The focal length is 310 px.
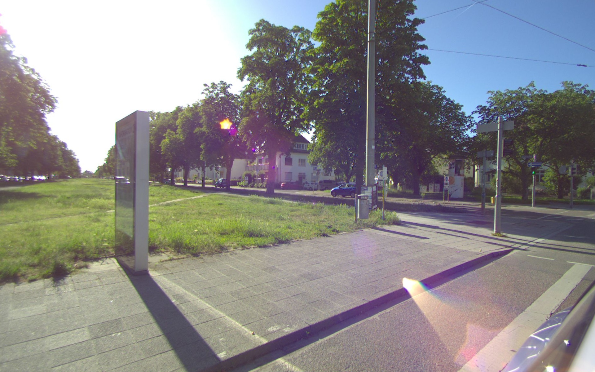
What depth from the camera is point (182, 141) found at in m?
49.0

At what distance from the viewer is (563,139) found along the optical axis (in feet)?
74.6

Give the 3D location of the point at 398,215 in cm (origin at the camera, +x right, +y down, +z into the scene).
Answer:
(424, 130, 1246)

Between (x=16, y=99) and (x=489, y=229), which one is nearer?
(x=489, y=229)

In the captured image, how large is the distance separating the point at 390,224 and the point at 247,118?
17596 mm

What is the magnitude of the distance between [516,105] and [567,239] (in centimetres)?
2103

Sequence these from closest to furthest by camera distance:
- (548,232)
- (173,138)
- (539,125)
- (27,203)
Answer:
(548,232)
(27,203)
(539,125)
(173,138)

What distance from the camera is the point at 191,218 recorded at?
1014 cm

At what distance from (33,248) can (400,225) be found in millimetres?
9241

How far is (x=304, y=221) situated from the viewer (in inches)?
386

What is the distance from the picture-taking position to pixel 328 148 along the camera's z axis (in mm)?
39853

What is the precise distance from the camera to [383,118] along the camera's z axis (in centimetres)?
1656

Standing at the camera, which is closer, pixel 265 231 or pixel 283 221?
pixel 265 231

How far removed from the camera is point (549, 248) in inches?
290

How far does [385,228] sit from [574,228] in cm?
700

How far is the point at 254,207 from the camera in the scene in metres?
14.7

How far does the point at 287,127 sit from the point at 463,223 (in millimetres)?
19738

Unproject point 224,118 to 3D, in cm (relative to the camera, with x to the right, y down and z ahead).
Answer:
(-822, -731, 3649)

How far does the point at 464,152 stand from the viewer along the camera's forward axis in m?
30.9

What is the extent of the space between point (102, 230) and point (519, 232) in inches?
452

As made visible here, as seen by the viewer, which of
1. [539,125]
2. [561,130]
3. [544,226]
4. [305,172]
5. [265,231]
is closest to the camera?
[265,231]

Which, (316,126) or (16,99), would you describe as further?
(16,99)

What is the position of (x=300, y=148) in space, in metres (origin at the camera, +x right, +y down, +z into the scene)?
(1.43, -6.56, 62.60)
